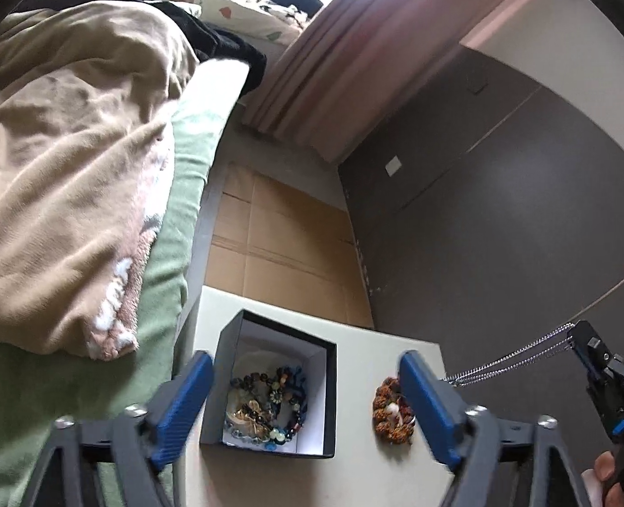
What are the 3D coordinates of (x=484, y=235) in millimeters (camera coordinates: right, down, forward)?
(579, -71, 801)

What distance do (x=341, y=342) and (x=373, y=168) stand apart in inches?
50.41

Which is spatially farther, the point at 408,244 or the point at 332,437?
the point at 408,244

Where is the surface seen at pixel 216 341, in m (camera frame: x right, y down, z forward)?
(-0.094, 0.086, 0.251)

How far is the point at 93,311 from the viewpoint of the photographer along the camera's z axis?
0.16 m

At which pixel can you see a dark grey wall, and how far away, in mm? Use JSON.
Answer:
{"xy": [506, 216], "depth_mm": 744}

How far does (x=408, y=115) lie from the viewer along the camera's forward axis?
1314mm

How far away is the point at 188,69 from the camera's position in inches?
16.47

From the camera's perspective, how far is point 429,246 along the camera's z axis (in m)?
0.99

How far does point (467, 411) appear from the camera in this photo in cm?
6.7

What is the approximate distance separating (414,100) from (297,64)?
65.8 cm

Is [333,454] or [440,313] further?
[440,313]

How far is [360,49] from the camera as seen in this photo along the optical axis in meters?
1.11

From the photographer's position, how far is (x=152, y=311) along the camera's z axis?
23.5cm

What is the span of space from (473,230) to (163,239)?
0.92m

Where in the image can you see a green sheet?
(0, 398)

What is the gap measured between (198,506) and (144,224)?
0.28m

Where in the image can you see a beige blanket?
[54,180]

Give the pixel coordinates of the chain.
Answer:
(511, 357)

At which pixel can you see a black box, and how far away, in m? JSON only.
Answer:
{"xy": [216, 398], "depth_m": 0.187}

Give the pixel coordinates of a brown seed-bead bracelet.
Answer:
(386, 412)

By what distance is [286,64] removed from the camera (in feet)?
3.69

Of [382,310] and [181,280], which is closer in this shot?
[181,280]
